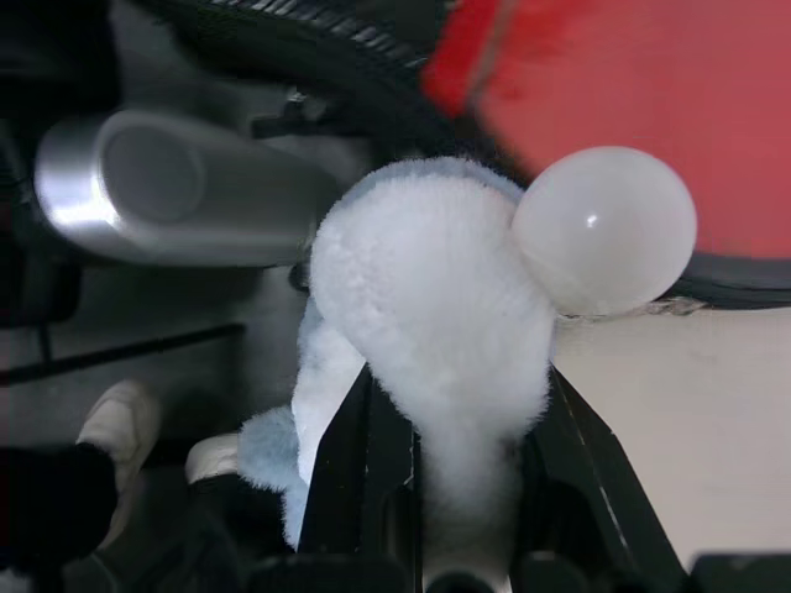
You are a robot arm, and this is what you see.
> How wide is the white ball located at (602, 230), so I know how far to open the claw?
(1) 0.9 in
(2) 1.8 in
1
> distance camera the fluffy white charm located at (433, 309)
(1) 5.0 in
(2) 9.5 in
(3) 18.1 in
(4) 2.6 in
4
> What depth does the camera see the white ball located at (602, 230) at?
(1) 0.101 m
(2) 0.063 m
2
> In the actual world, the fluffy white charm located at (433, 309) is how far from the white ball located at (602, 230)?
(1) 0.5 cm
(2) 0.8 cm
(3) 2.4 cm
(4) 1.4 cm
3
